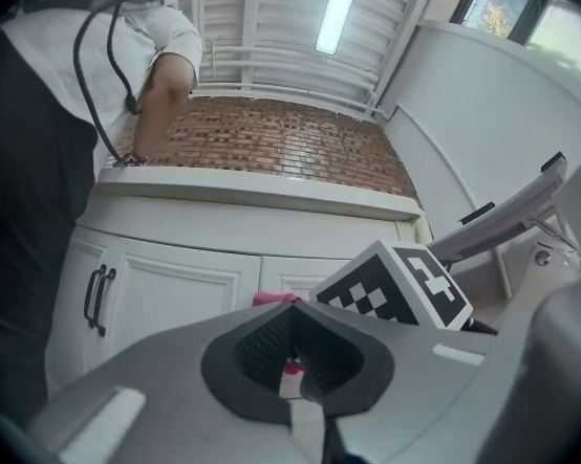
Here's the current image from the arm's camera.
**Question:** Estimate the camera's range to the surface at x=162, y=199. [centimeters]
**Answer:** 26.5 cm.

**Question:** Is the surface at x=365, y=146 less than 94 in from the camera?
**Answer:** Yes.

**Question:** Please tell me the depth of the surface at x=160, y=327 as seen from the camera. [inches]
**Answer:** 7.2 in.

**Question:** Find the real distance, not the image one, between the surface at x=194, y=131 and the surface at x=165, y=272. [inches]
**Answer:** 50.0 in.

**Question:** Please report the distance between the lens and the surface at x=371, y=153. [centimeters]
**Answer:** 121.1 cm.

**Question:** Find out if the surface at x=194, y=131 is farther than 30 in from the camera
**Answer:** Yes.

